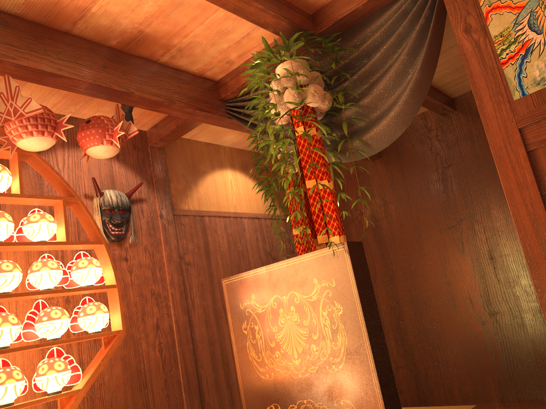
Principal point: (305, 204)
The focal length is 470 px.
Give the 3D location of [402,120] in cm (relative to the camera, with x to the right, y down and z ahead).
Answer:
(47, -41, 229)

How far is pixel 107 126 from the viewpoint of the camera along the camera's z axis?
7.23 feet

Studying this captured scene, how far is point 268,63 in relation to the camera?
93.6 inches

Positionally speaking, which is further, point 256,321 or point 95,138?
point 256,321

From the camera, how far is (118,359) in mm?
2849

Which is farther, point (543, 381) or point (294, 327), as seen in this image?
point (543, 381)

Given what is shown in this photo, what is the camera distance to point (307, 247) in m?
3.18

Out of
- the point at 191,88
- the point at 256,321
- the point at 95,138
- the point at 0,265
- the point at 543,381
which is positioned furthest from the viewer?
the point at 543,381

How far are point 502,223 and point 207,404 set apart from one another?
2.65m

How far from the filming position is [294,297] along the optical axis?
225 centimetres

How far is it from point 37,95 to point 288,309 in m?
1.96

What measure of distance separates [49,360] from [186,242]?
1.55 m

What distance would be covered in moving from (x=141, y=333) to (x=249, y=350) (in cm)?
100

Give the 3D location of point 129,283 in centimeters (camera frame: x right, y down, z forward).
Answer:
(-114, 51, 305)

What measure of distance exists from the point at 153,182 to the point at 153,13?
55.7 inches

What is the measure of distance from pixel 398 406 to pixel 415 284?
2328mm

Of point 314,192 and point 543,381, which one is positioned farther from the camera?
point 543,381

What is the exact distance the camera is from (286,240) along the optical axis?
4378 mm

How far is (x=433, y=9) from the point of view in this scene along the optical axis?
2.21 metres

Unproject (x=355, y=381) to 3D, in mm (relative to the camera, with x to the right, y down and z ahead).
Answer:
(213, 765, 2033)

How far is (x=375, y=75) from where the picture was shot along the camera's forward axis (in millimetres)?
2419

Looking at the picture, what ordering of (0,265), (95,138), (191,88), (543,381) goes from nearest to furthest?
(0,265), (95,138), (191,88), (543,381)

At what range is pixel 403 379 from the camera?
4311 mm
